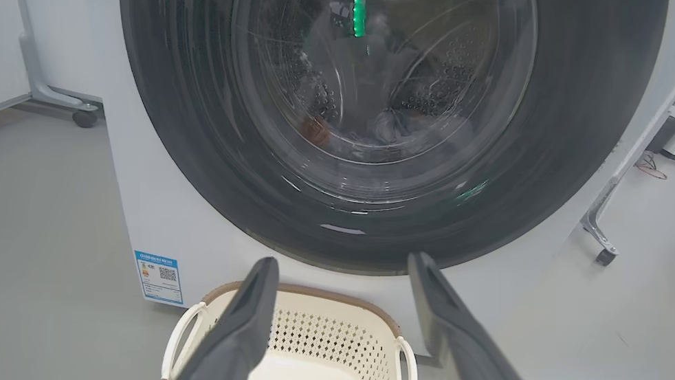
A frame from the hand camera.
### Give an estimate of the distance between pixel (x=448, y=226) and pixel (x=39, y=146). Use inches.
39.8 inches.

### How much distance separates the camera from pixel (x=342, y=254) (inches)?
15.9 inches.

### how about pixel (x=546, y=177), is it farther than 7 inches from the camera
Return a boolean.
True

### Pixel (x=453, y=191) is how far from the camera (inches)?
14.9 inches.

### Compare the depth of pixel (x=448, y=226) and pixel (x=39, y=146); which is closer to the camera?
Pixel (x=448, y=226).

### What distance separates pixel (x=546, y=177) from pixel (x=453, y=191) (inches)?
3.6 inches.

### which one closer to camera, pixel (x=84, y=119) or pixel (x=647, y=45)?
Pixel (x=647, y=45).

